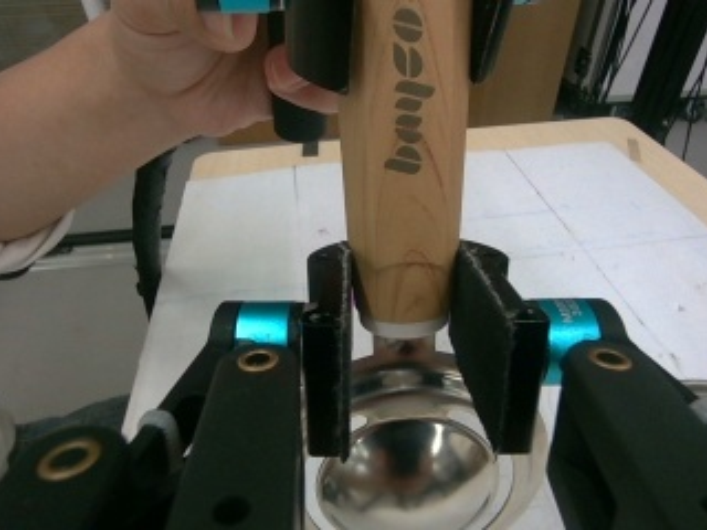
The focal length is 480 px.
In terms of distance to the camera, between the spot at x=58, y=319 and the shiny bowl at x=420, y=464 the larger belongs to the spot at x=58, y=319.
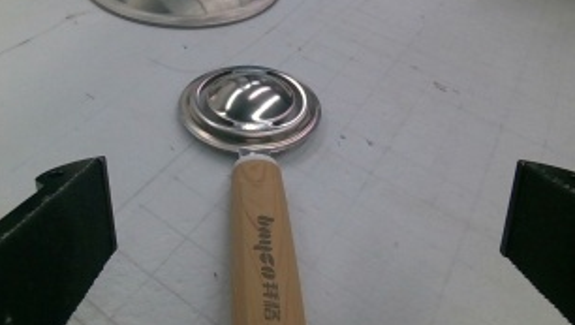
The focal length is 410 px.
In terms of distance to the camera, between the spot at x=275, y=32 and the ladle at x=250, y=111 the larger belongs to the spot at x=275, y=32.
